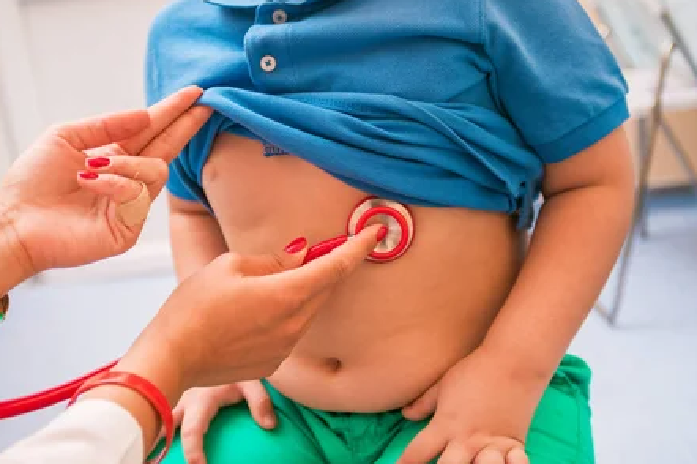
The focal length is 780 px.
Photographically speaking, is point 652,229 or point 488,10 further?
point 652,229

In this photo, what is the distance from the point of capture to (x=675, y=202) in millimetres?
2372

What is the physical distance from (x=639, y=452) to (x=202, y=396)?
0.78m

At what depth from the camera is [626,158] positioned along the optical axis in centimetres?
71

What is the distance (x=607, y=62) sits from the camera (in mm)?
675

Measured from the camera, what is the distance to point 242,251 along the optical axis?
0.78 meters

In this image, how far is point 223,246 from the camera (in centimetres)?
87

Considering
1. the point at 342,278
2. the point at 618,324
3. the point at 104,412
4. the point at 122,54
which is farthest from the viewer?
the point at 122,54

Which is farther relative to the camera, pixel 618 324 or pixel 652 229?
pixel 652 229

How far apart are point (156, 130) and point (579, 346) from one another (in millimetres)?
1138

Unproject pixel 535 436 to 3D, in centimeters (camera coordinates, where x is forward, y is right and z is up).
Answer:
(69, 16, -18)

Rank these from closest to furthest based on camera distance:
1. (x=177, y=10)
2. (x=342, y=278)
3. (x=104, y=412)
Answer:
(x=104, y=412) < (x=342, y=278) < (x=177, y=10)

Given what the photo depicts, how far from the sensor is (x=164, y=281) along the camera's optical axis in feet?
7.34

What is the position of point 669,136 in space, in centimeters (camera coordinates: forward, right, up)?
(212, 87, 26)

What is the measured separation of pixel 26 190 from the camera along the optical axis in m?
0.73

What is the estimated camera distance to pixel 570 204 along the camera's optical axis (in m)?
0.71

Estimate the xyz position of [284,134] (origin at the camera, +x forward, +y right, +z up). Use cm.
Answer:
(66, -5, 8)

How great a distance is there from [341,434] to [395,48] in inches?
14.2

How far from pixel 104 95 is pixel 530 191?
1.74 metres

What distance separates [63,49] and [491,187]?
1816mm

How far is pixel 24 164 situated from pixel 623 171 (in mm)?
554

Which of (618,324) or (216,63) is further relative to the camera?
(618,324)

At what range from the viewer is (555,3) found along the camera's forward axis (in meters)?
0.66
